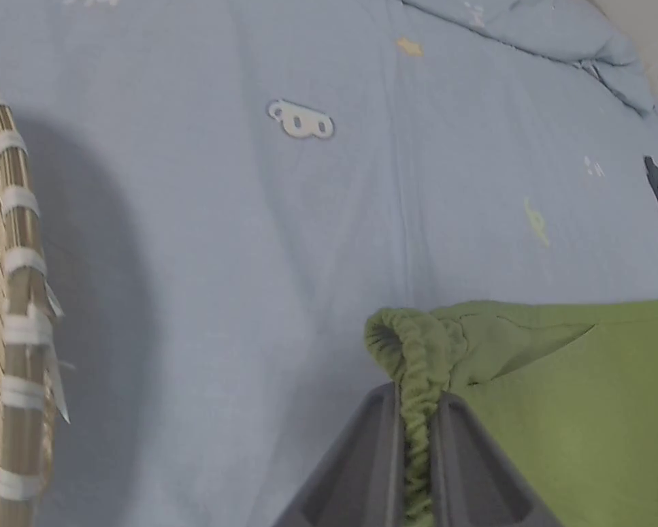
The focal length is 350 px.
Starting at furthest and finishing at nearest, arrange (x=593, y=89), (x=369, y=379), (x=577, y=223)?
(x=593, y=89) > (x=577, y=223) > (x=369, y=379)

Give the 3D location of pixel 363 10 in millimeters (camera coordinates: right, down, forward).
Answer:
(27, -286, 340)

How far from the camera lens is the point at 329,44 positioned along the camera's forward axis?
297mm

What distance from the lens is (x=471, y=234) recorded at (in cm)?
26.4

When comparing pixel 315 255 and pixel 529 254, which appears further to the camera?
pixel 529 254

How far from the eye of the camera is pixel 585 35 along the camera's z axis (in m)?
0.48

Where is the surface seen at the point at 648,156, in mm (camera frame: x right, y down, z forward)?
(594, -187, 467)

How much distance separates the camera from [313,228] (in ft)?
0.74

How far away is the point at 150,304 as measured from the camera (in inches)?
7.19

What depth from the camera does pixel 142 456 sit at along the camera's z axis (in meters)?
0.16

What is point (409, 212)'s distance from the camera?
25.4cm

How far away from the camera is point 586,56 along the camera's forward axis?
51.0 centimetres

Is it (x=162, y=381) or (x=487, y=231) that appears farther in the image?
(x=487, y=231)

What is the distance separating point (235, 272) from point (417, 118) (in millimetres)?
210

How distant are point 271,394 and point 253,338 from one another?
0.03 metres

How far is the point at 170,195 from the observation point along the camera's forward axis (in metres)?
0.20

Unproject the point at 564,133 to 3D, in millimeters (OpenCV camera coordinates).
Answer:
(318, -175, 388)

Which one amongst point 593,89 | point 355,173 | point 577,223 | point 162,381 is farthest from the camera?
point 593,89

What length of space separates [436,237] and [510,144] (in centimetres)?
17.7

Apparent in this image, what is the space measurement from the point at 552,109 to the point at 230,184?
17.83 inches

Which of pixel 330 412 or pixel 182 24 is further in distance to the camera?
pixel 182 24

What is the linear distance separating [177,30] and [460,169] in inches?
10.68

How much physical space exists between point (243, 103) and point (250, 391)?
19.1 cm
